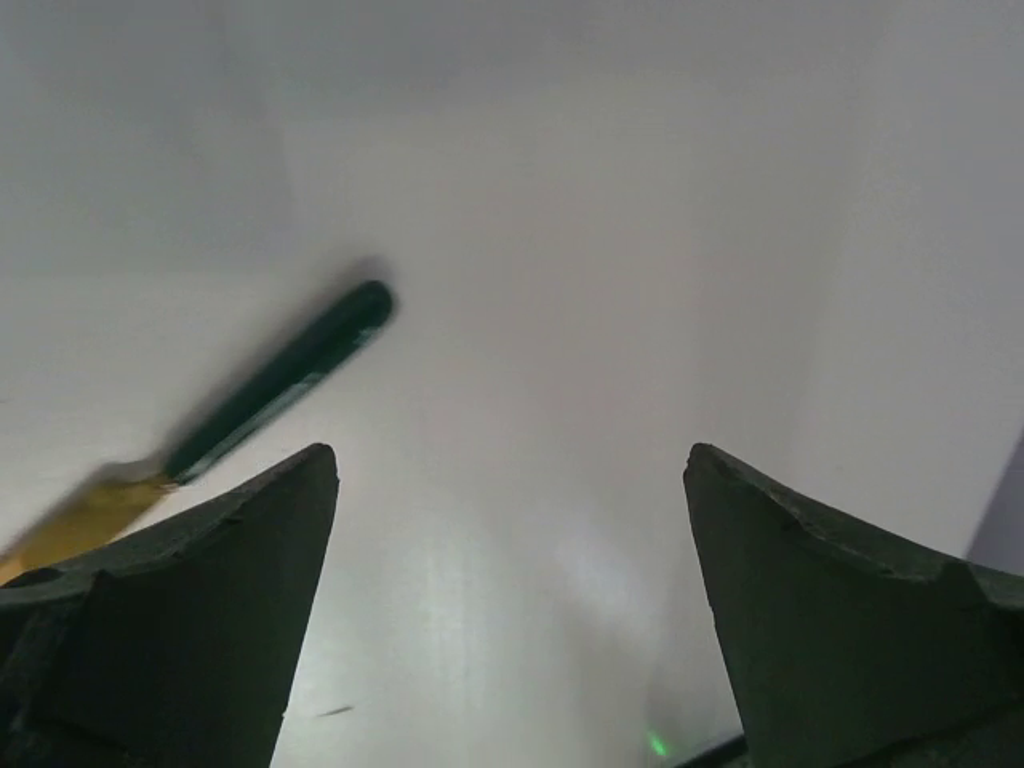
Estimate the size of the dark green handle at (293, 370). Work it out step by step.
Real size ≈ 8.2 cm
Opposite edges: (168, 477), (387, 291)
Size in the image = √((387 − 168)² + (477 − 291)²) = 287 px
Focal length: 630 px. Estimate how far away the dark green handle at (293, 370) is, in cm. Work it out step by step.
Distance = focal length × real size ÷ size in the image = 630 × 8.2 ÷ 287 = 18.0 cm
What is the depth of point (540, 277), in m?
0.20
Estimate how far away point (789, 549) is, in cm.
9.3
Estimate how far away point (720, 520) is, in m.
0.12
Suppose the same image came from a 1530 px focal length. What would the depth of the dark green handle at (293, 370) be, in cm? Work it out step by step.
Distance = focal length × real size ÷ size in the image = 1530 × 8.2 ÷ 287 = 43.7 cm
